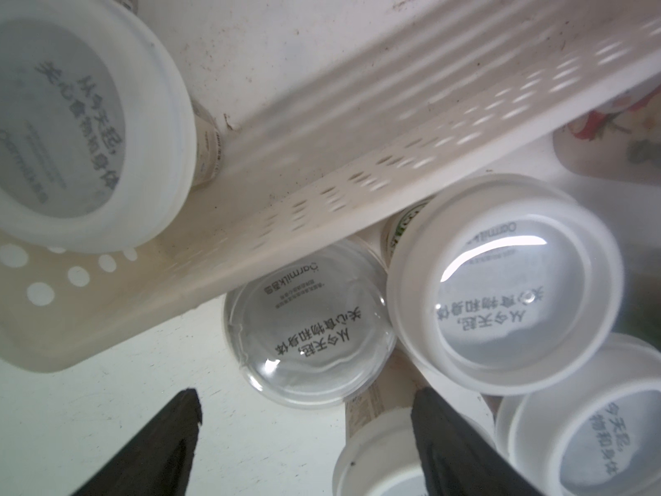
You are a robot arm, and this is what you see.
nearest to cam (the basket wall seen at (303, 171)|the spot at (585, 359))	the spot at (585, 359)
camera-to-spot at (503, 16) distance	141 millimeters
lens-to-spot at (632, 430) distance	122 millimeters
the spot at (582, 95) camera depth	75 millimeters
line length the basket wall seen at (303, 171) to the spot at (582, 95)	110 millimeters
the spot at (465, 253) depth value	97 millimeters
